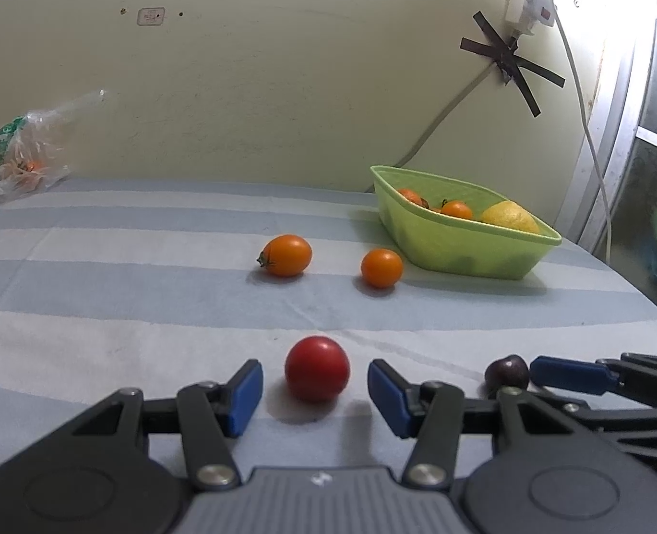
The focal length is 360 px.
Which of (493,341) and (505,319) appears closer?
(493,341)

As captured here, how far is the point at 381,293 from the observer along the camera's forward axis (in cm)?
25.8

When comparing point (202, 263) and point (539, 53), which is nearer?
point (202, 263)

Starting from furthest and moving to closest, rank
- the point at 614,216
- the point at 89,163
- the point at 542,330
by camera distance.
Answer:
the point at 614,216, the point at 89,163, the point at 542,330

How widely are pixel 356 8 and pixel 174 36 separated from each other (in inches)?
9.18

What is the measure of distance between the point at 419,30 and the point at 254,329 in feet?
1.489

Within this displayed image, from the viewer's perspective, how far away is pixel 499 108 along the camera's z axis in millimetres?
493

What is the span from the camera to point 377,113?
465 millimetres

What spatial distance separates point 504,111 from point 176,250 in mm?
526

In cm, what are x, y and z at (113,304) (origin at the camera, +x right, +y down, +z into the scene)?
(-13.4, 2.2, 19.3)

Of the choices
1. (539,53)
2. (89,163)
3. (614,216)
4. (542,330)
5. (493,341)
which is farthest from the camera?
(614,216)

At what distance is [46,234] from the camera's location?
25.1cm

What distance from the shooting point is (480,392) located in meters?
0.183

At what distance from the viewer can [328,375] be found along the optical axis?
0.151 meters

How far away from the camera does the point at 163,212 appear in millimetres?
325

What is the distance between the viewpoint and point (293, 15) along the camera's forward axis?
0.370m

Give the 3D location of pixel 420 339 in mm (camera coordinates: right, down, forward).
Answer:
(58, 46, 219)

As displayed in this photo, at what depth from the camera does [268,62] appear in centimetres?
39.8

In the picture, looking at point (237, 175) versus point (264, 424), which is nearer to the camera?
point (264, 424)

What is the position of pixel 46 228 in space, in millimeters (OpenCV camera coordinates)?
(-265, -41, 260)

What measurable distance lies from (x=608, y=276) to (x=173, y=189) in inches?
23.75

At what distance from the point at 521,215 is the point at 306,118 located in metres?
0.296

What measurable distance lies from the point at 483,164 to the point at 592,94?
320 millimetres
